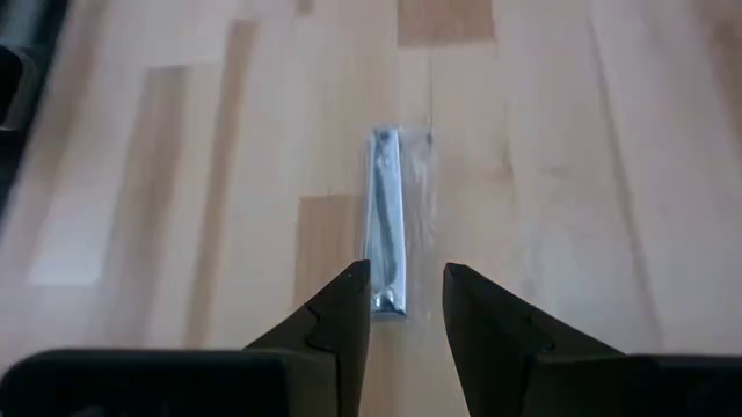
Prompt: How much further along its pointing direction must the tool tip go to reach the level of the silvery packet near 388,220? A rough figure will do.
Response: 4 centimetres.

